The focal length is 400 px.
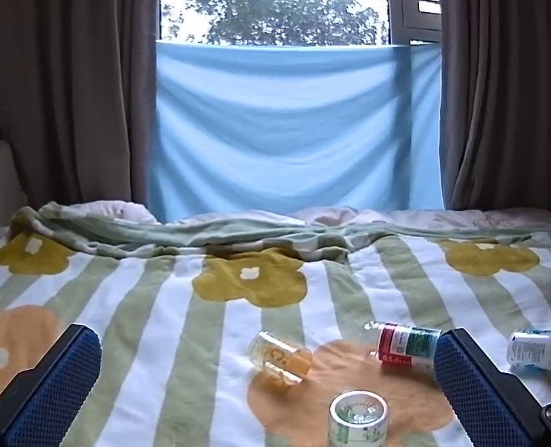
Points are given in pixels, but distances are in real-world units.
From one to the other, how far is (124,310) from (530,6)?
1594mm

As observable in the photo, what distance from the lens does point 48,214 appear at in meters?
0.911

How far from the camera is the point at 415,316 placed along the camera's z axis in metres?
0.692

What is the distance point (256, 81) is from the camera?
132.5 cm

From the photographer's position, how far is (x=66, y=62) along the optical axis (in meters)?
1.076

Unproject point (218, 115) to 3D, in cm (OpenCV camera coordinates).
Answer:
(-19.9, -37.8, 134.6)

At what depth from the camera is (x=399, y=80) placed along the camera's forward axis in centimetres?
134.2

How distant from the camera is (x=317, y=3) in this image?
1290 mm

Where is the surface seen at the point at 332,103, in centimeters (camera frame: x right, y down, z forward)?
(20.3, -42.7, 135.8)

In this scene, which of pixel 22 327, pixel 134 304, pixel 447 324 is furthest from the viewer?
pixel 134 304

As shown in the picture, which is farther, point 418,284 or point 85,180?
point 85,180

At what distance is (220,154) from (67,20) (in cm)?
72.2

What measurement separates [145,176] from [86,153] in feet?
0.760

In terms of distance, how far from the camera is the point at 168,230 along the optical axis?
0.999 metres

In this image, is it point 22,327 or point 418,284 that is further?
point 418,284

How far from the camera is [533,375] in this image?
0.478 meters

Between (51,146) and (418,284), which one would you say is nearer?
(418,284)

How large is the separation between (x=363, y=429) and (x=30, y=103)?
132.3cm

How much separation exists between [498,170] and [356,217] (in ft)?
2.003

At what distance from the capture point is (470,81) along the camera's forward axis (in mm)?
1175

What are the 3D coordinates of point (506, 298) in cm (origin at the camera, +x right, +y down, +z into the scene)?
(45.9, 15.1, 68.2)

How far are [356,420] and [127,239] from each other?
0.770 metres

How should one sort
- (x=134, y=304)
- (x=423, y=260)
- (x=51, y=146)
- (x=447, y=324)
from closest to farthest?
(x=447, y=324)
(x=134, y=304)
(x=423, y=260)
(x=51, y=146)
